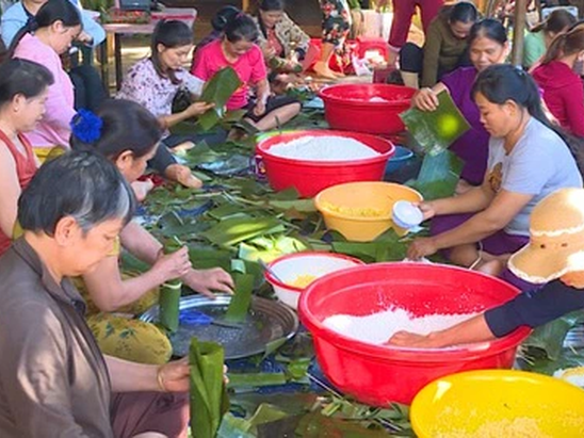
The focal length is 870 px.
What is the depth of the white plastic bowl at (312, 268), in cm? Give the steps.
Opposite edges: (280, 302), (349, 255)
Actual size ≈ 29.2 cm
Size in pixels = √((349 - 280)² + (302 - 255)²) = 83 px
Distance from the camera = focal length · actual size / size in pixels = 870 · 29.2 / 83 = 306.1 cm
